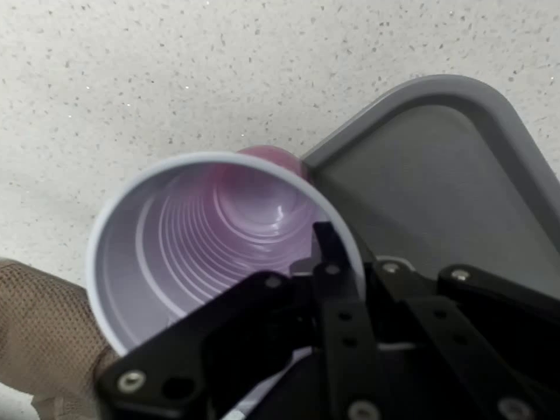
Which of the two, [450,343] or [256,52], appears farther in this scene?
[256,52]

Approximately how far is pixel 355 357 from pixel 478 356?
23 mm

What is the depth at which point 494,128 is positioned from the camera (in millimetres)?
269

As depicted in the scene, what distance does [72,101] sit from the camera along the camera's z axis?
0.278 meters

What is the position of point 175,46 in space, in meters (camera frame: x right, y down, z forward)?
(-0.066, -0.102, 0.262)

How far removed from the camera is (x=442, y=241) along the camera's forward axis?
1.039 ft

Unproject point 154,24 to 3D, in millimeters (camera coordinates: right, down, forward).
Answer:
(-77, -114, 256)

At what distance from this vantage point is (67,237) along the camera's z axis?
32.6 centimetres

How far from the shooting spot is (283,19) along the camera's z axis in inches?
10.02

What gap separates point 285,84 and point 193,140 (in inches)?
2.88

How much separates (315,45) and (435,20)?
0.070 m

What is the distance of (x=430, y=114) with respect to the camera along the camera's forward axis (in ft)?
0.905

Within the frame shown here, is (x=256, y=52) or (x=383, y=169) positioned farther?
(x=383, y=169)

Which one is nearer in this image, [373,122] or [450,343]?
[450,343]

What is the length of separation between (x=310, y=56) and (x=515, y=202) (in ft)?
0.571

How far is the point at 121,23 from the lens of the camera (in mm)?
257

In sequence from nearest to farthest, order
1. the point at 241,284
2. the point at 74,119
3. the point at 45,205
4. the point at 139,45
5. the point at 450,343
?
the point at 450,343, the point at 241,284, the point at 139,45, the point at 74,119, the point at 45,205

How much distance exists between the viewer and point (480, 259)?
323mm

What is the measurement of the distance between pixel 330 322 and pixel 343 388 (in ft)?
0.065

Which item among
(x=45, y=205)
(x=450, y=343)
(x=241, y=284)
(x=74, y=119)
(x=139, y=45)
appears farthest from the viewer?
(x=45, y=205)

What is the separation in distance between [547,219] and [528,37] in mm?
121

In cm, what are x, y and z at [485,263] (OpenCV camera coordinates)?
(15.1, 3.9, 32.5)

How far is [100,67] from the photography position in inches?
10.58
